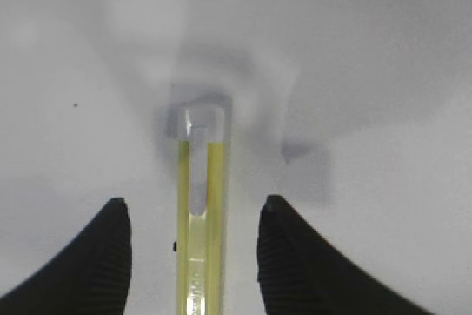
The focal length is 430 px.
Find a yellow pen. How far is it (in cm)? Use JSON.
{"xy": [202, 124], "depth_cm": 15.0}
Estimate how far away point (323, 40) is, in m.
0.137
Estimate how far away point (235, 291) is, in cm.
15.7
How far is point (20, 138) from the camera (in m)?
0.164
